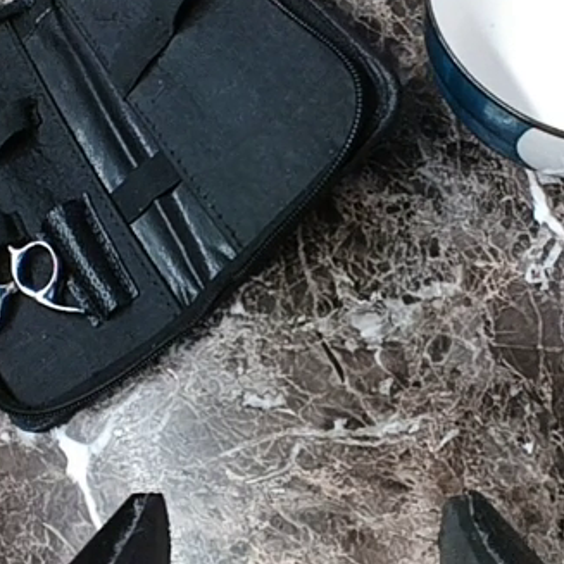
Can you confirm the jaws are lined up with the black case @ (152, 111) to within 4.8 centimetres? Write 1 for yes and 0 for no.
0
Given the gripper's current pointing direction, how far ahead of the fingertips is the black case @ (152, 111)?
17.9 centimetres
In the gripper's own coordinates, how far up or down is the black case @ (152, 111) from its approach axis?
2.5 centimetres up
